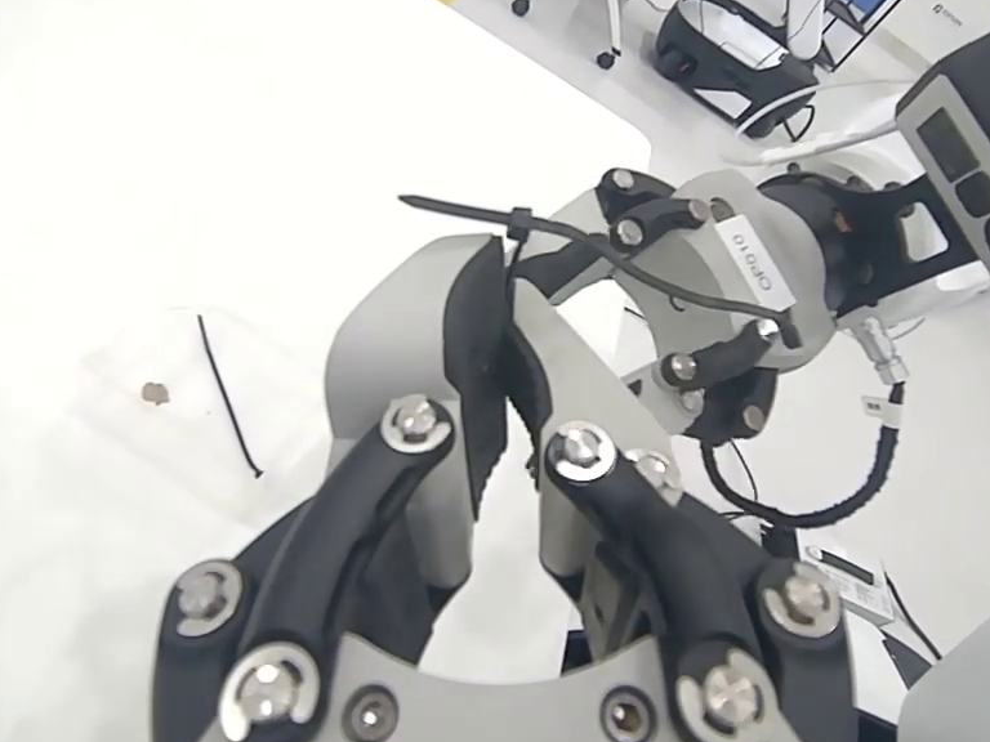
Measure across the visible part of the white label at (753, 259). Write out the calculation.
Real size: about 3.5 cm
Edges: (729, 217), (782, 310)
Size in pixels = sqrt((782 - 729)^2 + (310 - 217)^2) = 107 px
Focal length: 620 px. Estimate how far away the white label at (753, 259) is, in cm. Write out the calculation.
Depth = focal length * real size / size in pixels = 620 * 3.5 / 107 = 20.3 cm
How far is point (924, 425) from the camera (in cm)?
204.1
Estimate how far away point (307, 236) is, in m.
0.414
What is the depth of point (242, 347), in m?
0.342
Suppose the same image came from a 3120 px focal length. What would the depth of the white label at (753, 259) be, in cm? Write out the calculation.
Depth = focal length * real size / size in pixels = 3120 * 3.5 / 107 = 102.1 cm
